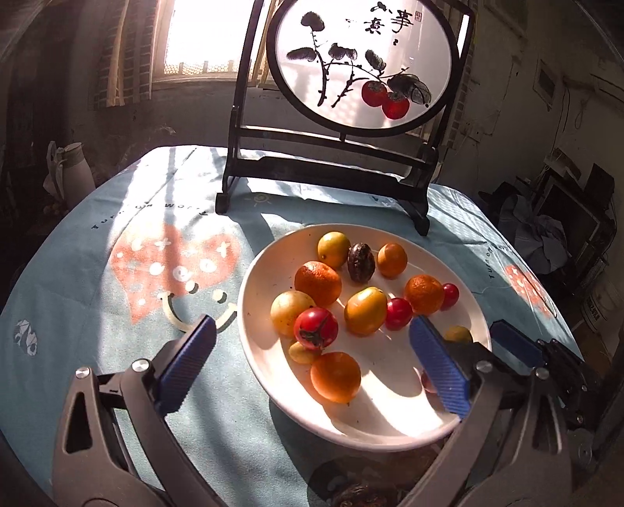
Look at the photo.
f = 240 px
Query: So the gripper opens to 4.6 centimetres. Is the red tomato near <315, 324> too wide for it?
Result: no
Query: If the red tomato near <315, 324> stays put, does the blue printed cloth near <148, 233> need a nudge closer to the camera or farther from the camera to meet it?
Result: closer
Query: Does the red tomato near <315, 324> appear to the left or to the right of the blue printed cloth near <148, 233> in the frame?
Result: right
Query: To get to the blue printed cloth near <148, 233> in this view, which way must the white plate near <390, 414> slide, left or right?
Result: left
Query: To be at the white plate near <390, 414>, must the blue printed cloth near <148, 233> go farther from the camera or closer to it?
Result: closer
Query: For moving the white plate near <390, 414> to the red tomato near <315, 324>, state the direction in the image: up or down.
Result: up
Query: The direction from the white plate near <390, 414> to the blue printed cloth near <148, 233> in the image: down or up?
Result: up
